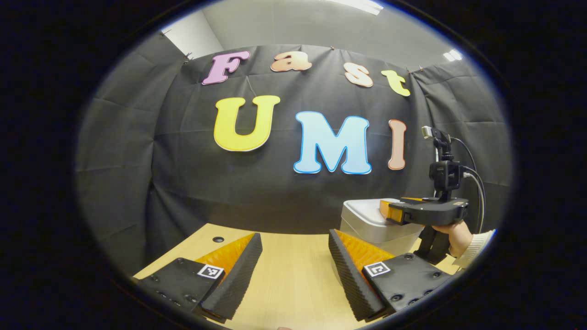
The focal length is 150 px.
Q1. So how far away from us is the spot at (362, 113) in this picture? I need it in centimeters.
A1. About 76.0cm.

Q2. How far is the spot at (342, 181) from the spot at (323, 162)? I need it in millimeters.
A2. Around 159mm.

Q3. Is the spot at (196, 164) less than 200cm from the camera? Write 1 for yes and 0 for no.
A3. 1

